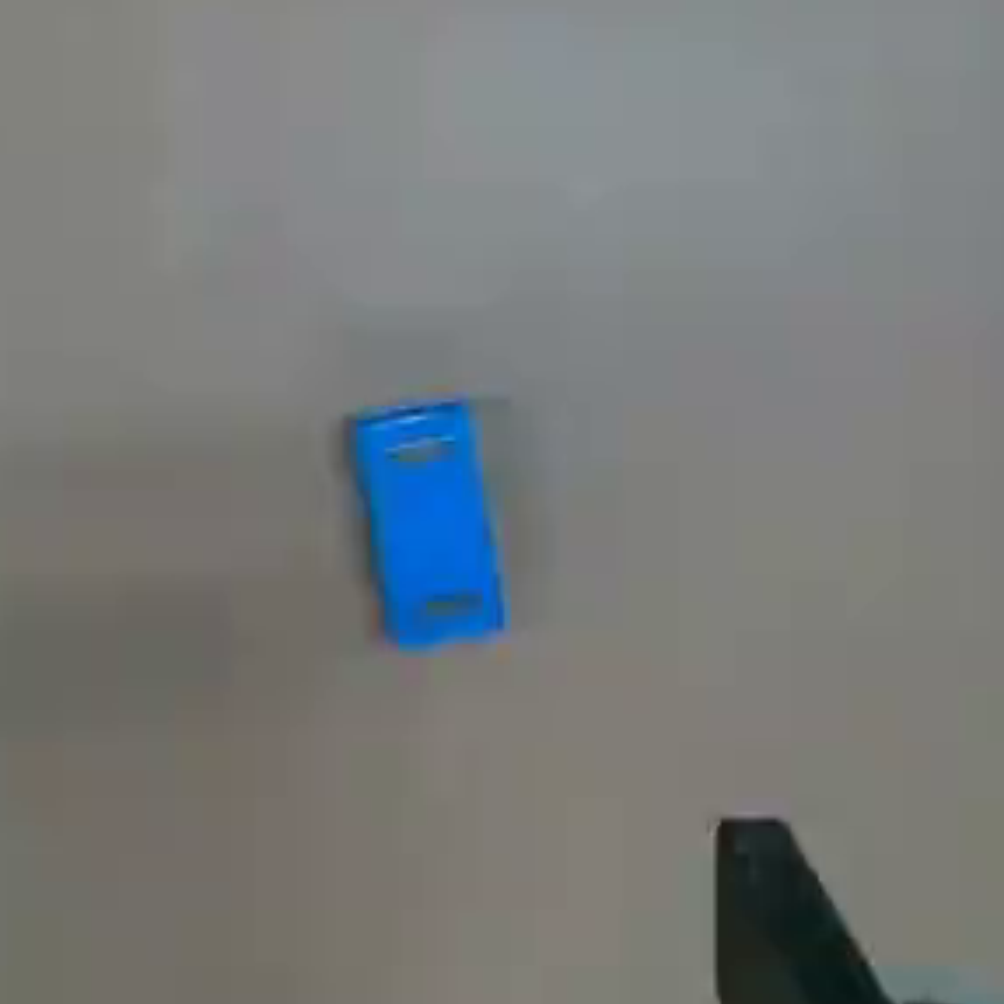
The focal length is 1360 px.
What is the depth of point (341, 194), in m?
0.635
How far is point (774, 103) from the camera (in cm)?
63.9
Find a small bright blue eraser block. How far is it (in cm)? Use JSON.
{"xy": [418, 474], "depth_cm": 61.4}
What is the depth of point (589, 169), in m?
0.638
